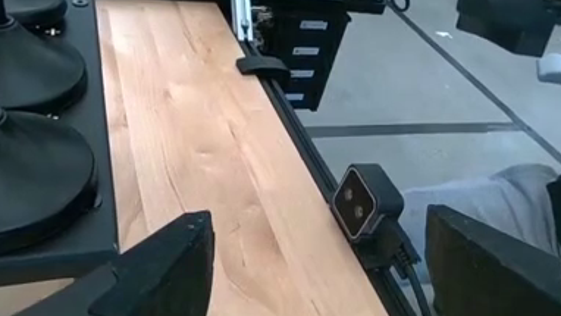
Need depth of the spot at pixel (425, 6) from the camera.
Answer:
143 inches
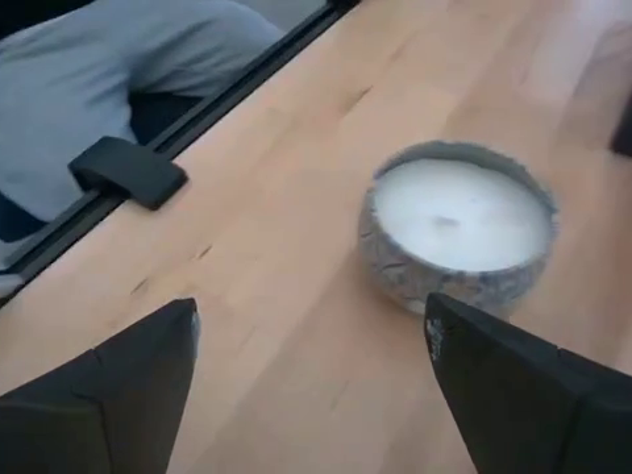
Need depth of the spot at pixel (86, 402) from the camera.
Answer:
2 inches
